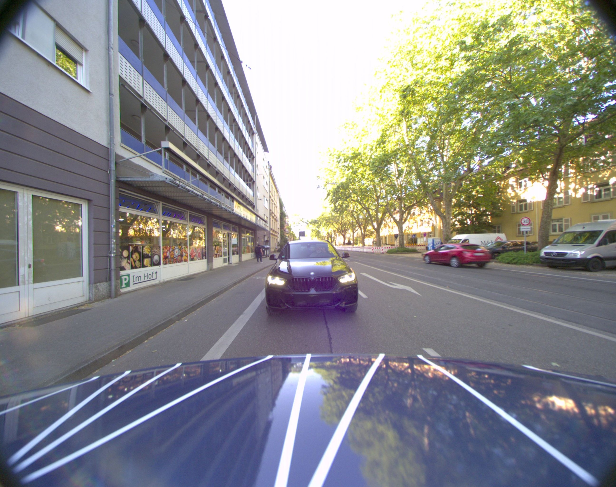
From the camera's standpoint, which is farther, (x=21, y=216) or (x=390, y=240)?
(x=390, y=240)

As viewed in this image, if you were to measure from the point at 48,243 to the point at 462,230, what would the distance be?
37.2 meters

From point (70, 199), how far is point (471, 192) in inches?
1589

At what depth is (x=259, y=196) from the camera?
88.8ft

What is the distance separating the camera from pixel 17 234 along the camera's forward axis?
12.8 ft

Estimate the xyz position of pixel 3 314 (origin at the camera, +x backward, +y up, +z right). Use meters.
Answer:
(-3.70, -1.18, -5.23)

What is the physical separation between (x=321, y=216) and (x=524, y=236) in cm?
5436

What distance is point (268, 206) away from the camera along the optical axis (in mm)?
35494

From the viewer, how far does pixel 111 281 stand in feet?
18.2

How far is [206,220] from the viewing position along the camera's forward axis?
11.8 metres

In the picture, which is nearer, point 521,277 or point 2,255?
point 2,255

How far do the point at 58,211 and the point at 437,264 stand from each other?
17088mm

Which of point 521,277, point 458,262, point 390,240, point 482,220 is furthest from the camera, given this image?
point 390,240

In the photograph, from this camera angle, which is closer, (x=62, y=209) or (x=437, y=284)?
(x=62, y=209)

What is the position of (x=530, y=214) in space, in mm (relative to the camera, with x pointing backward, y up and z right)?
(-26268, 3816, 26823)

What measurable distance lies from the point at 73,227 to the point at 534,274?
17628 mm

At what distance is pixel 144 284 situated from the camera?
7.07m

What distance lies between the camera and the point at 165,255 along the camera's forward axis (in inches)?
324

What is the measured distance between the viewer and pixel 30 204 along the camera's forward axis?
4159 millimetres

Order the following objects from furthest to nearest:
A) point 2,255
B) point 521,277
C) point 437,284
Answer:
point 521,277, point 437,284, point 2,255

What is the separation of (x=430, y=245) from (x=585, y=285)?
2253 cm

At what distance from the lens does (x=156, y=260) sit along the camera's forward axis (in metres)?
7.68

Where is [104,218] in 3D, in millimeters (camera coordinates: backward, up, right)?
(-5518, 708, -5230)
